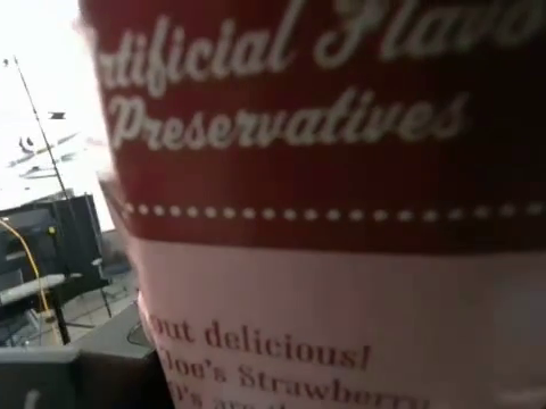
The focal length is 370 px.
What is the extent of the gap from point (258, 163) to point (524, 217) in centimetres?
3.4

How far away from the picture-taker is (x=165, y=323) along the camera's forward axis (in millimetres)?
55

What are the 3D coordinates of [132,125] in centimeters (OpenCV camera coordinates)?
(-1.9, -1.1, 4.9)

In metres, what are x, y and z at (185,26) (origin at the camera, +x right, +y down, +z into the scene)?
(-0.011, -0.022, 0.045)

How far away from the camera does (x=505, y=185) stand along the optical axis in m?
0.047

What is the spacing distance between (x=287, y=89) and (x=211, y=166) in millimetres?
14

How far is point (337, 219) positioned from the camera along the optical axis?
0.049 m

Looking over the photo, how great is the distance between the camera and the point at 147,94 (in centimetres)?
4.8

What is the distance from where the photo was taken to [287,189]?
49mm

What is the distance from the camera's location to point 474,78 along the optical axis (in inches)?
1.75

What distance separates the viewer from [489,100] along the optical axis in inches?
1.76

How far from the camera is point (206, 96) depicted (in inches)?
1.89

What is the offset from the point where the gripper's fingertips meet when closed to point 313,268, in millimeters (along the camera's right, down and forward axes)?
(5, -11, -59)

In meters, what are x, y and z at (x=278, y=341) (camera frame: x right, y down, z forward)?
(0.001, 0.020, 0.054)

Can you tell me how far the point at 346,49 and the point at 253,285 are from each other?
0.033m

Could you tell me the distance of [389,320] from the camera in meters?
0.051

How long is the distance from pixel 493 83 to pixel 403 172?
0.045ft

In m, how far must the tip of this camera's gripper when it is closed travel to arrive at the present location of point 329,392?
0.055

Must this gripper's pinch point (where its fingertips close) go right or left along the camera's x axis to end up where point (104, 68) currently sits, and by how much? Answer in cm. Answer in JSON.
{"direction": "left", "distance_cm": 2.3}
